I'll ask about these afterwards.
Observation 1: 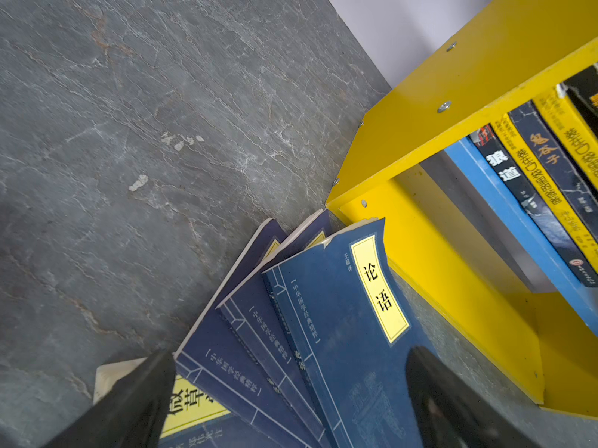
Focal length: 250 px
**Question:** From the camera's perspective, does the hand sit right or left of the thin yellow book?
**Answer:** left

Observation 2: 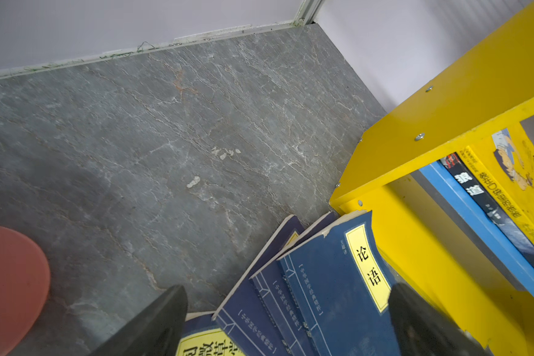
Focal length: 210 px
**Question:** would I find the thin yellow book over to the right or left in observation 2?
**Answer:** right

